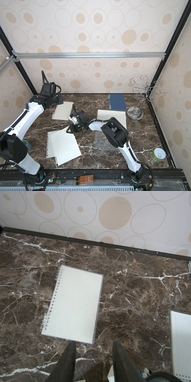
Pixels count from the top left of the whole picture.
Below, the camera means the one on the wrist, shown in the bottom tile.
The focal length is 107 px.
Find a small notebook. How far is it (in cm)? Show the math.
Location: (74, 303)
Edge pixels: (51, 299), (99, 308)
Apparent size = √((99 − 51)² + (308 − 299)²) = 49 px
Real size ≈ 15.1 cm
Depth = focal length × real size / apparent size = 107 × 15.1 / 49 = 33.0 cm
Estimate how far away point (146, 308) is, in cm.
36.3
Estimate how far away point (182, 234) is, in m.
0.390
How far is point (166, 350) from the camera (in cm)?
32.9
